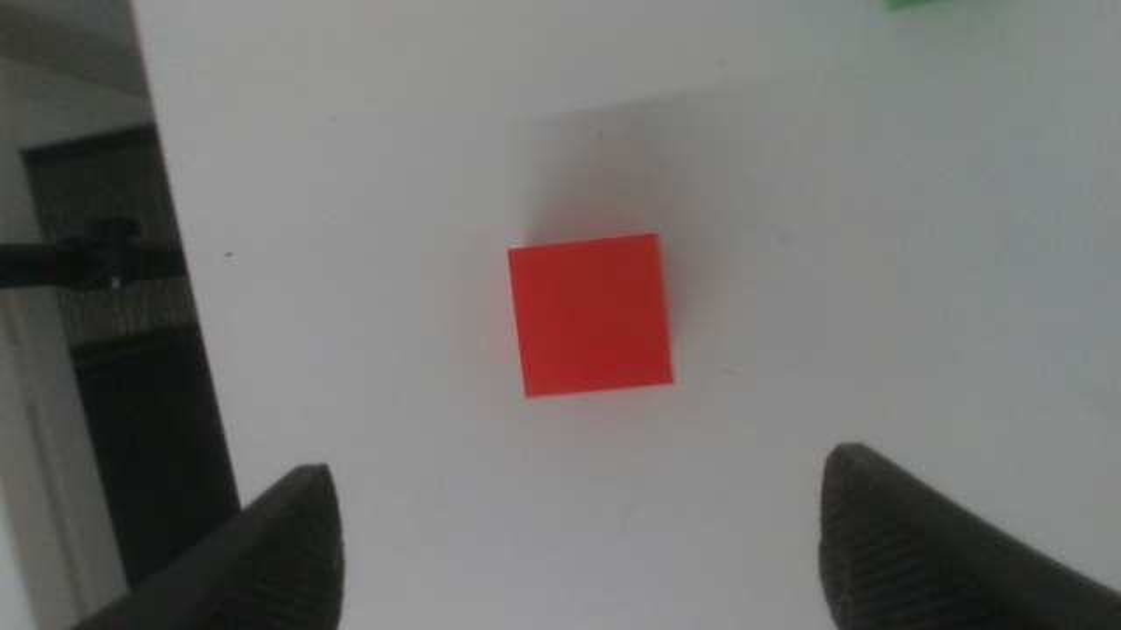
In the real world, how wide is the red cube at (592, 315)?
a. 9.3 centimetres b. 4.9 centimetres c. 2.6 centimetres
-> b
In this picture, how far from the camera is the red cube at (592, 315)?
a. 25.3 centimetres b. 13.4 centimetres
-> a
